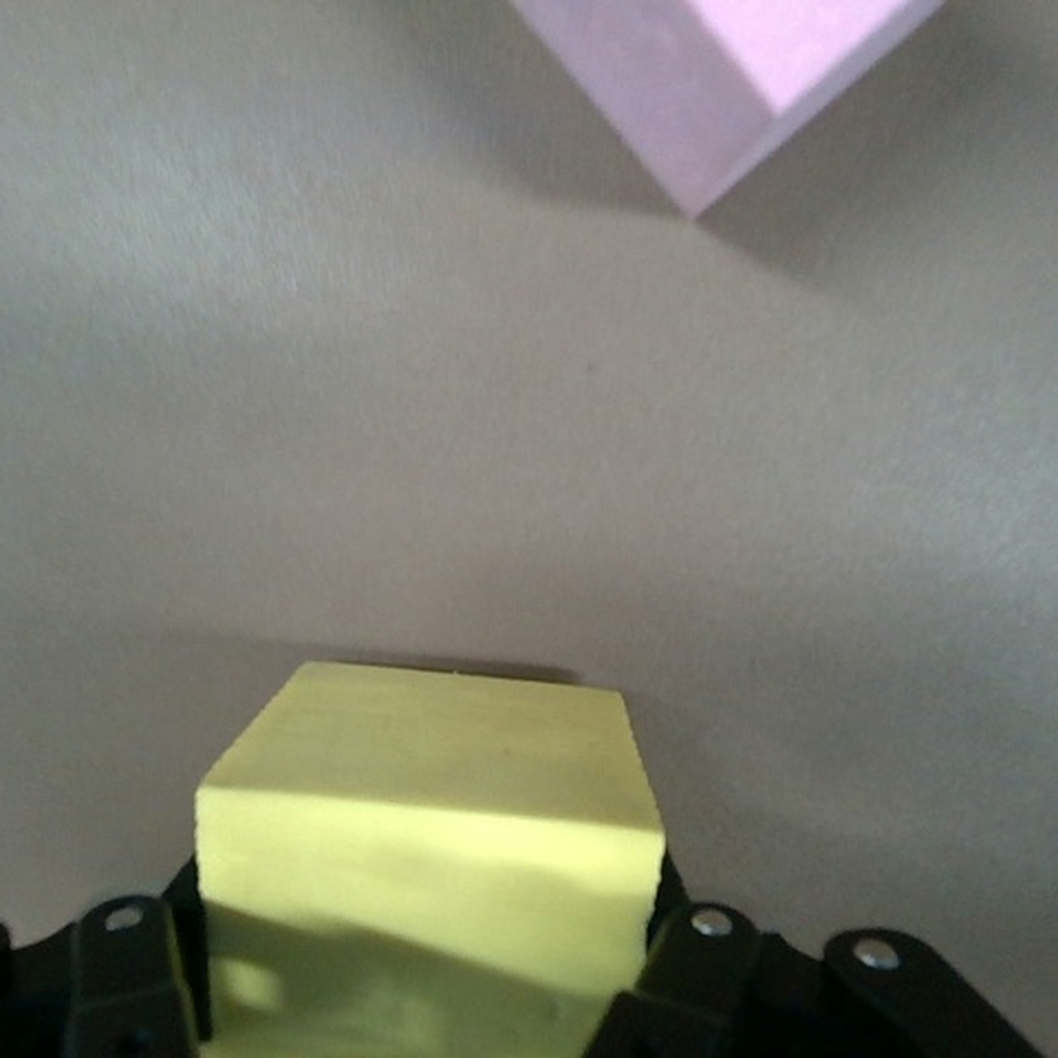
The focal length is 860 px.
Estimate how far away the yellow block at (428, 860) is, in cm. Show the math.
Real size ≈ 6.2 cm
Opposite edges: (199, 860), (660, 860)
Size in the image = 660 - 199 = 461 px
Depth = focal length * real size / size in the image = 860 * 6.2 / 461 = 11.6 cm
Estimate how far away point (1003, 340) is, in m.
0.172
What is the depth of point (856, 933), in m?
0.111
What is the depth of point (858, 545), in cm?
17.8
